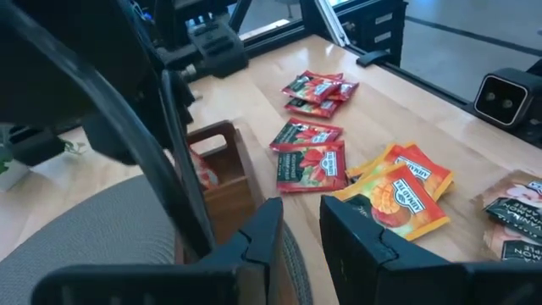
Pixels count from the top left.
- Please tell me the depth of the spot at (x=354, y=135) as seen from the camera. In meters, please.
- Estimated at 0.338m.
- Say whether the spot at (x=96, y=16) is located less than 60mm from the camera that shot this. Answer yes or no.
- no
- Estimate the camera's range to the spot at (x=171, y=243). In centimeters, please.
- That's 28.3cm.
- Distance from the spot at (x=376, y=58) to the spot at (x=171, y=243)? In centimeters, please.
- About 41.3cm, straight-line.
